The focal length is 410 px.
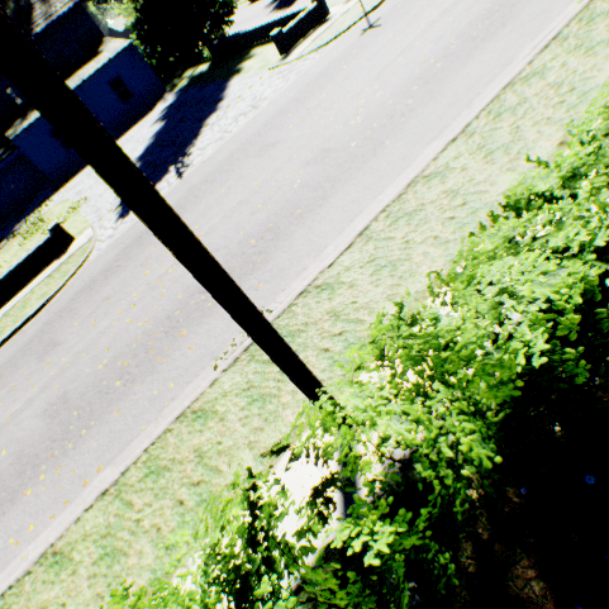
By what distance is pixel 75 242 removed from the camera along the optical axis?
593 inches

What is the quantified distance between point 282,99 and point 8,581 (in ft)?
46.8

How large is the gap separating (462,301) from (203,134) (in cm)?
1561

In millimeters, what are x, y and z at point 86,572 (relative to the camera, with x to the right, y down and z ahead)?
(-2777, 3419, 4914)

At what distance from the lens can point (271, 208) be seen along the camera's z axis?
362 inches

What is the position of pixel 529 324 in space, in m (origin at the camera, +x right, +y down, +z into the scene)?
(1.41, 0.13, 2.62)

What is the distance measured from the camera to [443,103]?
8.54m

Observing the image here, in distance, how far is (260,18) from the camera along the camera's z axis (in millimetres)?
28932

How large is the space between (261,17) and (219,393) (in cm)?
3161

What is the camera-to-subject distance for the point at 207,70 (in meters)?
26.1

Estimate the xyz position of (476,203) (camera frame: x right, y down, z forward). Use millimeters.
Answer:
(2441, -1436, 5977)

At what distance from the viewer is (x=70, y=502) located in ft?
19.9

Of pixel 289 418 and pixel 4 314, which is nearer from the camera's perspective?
pixel 289 418

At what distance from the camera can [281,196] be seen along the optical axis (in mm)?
9322

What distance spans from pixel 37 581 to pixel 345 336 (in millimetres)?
5328

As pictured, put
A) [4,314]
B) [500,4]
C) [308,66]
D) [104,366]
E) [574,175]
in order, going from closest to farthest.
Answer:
1. [574,175]
2. [104,366]
3. [500,4]
4. [4,314]
5. [308,66]

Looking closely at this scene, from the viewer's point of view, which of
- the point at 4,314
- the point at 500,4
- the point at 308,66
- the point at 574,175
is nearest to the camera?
the point at 574,175

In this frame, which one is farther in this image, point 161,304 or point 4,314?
point 4,314

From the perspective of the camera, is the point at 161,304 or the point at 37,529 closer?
the point at 37,529

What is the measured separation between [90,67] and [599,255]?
32993mm

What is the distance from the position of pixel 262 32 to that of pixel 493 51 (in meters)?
17.0

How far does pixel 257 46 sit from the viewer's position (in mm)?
22533

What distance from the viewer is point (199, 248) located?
281cm
